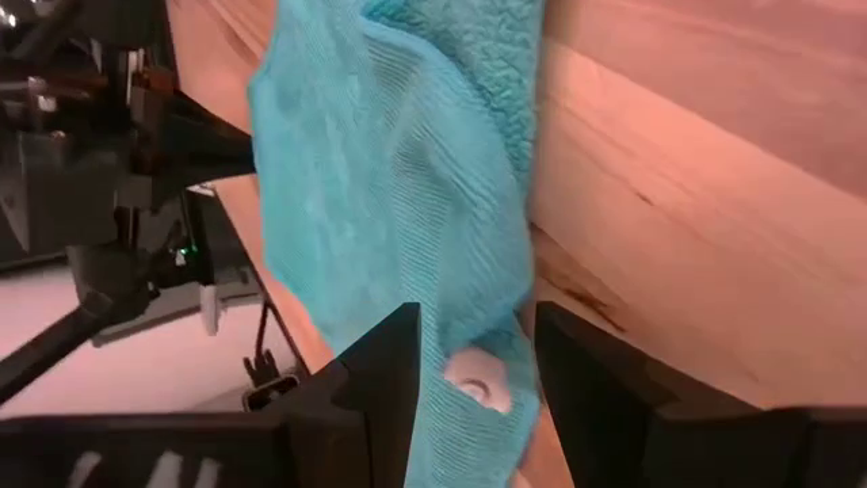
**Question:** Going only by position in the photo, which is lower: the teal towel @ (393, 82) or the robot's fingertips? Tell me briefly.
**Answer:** In the photo, the robot's fingertips appear lower than the teal towel @ (393, 82).

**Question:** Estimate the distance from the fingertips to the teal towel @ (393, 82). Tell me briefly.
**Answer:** Around 8.6 centimetres to the teal towel.

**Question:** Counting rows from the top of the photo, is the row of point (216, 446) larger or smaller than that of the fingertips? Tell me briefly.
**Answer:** The row number is larger for point (216, 446).

